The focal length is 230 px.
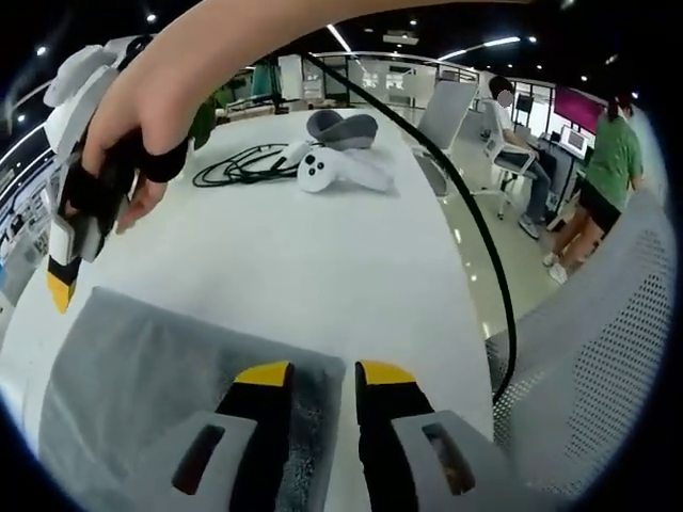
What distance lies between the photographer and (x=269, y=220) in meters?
0.257

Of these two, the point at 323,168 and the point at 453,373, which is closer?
the point at 453,373

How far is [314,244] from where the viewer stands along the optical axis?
0.220 meters

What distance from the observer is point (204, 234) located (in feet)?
0.806

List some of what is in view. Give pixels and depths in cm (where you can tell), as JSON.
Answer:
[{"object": "grey towel", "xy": [151, 373]}, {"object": "VR controller", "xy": [317, 170], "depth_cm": 28.8}]

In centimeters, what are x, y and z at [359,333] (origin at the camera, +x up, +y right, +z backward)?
(-5.1, 1.7, -14.9)

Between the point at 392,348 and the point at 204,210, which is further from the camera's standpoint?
the point at 204,210

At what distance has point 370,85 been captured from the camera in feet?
15.035

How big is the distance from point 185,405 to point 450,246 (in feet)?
0.886

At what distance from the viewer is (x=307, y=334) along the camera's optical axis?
15.0cm

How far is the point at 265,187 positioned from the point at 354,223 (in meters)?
0.171

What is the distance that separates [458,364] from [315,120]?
521 millimetres

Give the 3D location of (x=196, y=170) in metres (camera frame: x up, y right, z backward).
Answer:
(0.223, -0.340, -0.455)

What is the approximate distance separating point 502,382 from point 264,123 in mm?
1181

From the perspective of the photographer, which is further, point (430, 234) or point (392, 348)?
point (430, 234)

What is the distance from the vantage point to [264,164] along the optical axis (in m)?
0.410

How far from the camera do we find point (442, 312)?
157 mm

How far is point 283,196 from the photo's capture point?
0.985 ft
